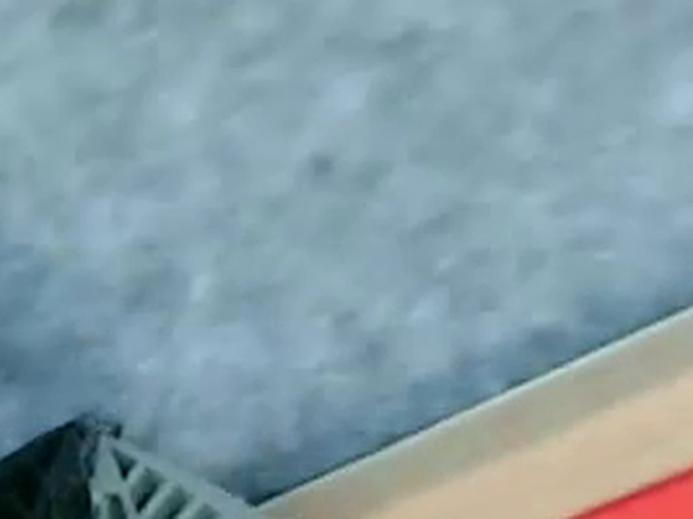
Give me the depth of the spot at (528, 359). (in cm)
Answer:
about 11.1 cm
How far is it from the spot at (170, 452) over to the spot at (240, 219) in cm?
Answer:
about 2.5 cm
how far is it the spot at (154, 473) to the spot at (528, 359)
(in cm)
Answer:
about 3.6 cm
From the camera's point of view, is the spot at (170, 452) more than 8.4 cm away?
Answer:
yep
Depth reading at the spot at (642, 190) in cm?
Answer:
about 10.4 cm
